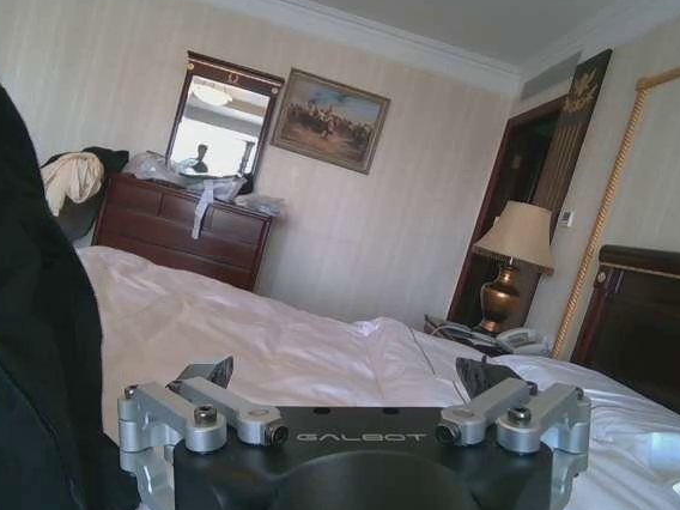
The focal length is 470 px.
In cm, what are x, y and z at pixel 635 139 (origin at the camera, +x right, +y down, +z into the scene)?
(137.4, -53.9, 221.9)

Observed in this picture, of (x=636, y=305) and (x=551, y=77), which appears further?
(x=551, y=77)

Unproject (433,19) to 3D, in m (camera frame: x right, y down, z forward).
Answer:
(0.668, -1.679, 3.358)

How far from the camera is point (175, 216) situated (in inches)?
126.16

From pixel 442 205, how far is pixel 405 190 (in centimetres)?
32.9

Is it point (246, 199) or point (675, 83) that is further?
point (246, 199)

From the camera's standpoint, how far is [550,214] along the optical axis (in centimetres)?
247.2

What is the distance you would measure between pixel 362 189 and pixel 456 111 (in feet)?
3.221

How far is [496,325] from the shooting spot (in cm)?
257.9

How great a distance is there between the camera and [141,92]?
3.584 meters

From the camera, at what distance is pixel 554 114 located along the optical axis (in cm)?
314.5

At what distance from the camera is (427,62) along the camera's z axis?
3740mm

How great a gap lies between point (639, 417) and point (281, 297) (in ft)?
9.214

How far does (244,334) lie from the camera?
4.165 ft

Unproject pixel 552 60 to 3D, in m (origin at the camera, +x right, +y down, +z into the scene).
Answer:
(1.468, -1.347, 3.279)

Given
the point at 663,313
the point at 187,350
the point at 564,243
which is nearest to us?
the point at 187,350

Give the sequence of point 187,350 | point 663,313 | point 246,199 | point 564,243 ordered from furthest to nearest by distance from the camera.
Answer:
point 246,199, point 564,243, point 663,313, point 187,350

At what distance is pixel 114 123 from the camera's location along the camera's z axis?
358.9 cm

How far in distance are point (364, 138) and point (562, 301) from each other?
6.546 ft

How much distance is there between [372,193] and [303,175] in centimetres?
57.6

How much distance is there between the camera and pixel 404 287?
12.792ft

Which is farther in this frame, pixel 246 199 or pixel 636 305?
pixel 246 199

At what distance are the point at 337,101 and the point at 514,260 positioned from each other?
1.988 m
